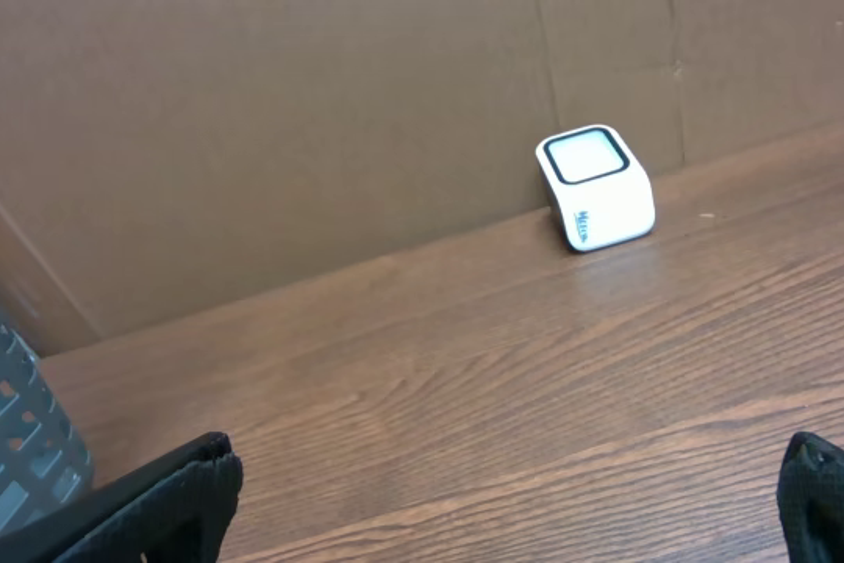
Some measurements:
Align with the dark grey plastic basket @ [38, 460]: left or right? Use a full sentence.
To grasp the dark grey plastic basket, the jaws have to slide left.
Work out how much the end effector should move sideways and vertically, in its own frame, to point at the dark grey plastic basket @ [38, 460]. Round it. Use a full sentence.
Aligning the claw with the dark grey plastic basket @ [38, 460] in the end effector's frame takes 0.27 m left and 0.15 m down.
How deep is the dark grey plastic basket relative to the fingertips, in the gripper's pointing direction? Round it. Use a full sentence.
The approach depth from the fingertips to the dark grey plastic basket is about 0.15 m.
